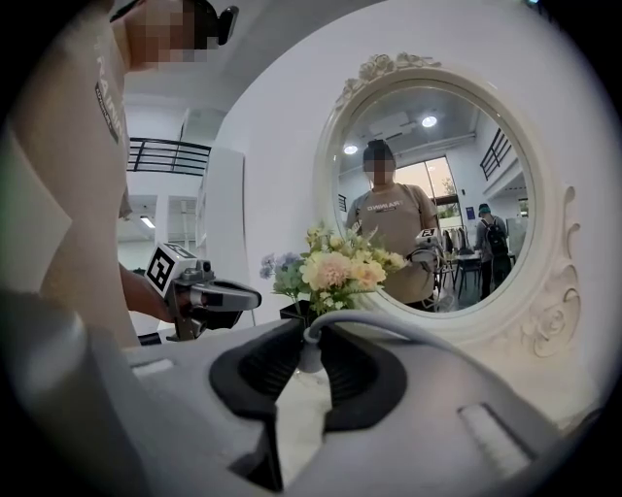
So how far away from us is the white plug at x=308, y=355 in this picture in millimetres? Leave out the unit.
99
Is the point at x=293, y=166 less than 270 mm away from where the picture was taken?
No
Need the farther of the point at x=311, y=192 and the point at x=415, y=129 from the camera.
point at x=311, y=192
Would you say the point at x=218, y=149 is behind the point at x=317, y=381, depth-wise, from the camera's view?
Yes
